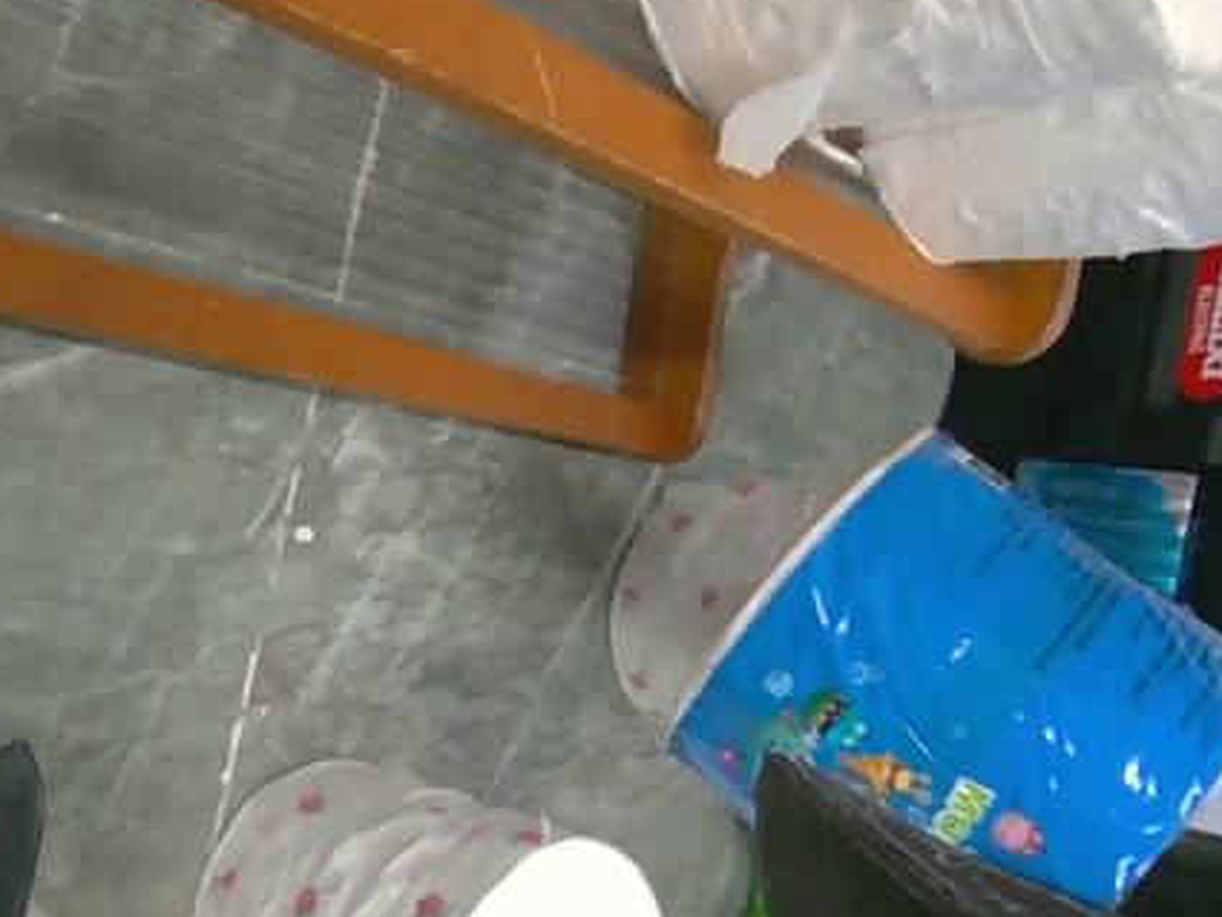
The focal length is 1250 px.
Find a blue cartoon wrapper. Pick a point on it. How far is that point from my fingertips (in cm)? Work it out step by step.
Where the fingertips would meet: pixel (394, 777), depth ≈ 14.9 cm
Blue cartoon wrapper: pixel (961, 665), depth ≈ 27.7 cm
Ahead = object depth − fingertip depth = 27.7 − 14.9 = 12.8 cm
Right of the fingertips ≈ 12.2 cm
Down from the fingertips ≈ -1.0 cm
Straight-line distance = √(ahead² + right² + down²) = √(12.8² + 12.2² + (-1.0)²) = 17.7 cm
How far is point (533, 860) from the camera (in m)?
0.35
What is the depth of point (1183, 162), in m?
0.29
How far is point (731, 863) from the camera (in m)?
0.64
